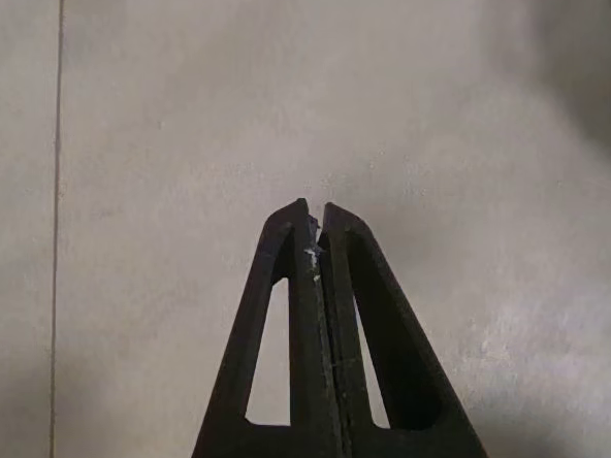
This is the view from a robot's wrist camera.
the surface at (473, 98) depth value (m): 0.699
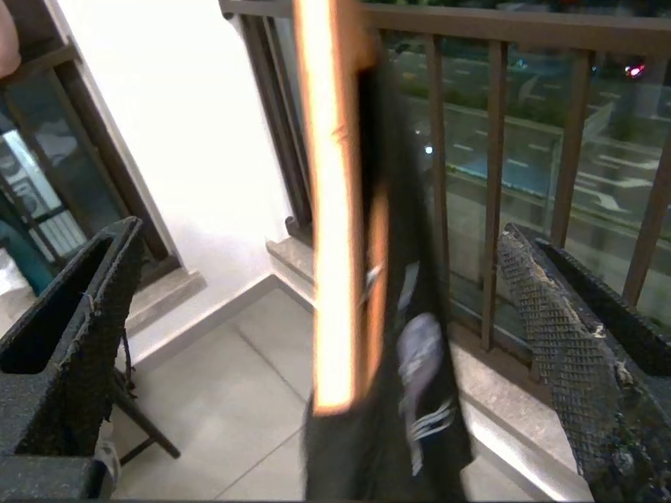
the surface at (642, 93) depth value (m): 0.630
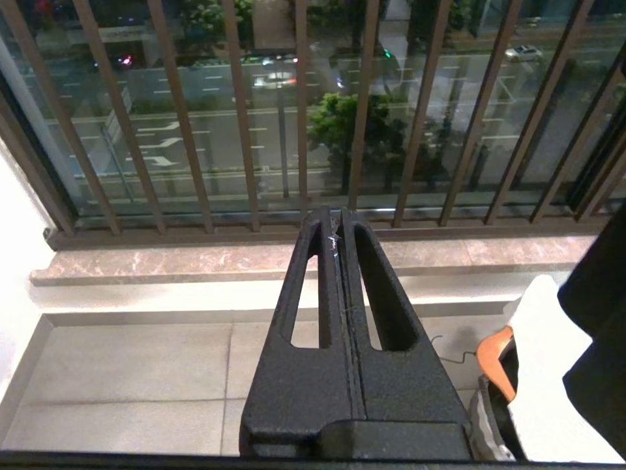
the laundry basket located at (489, 425) depth value (m): 0.819
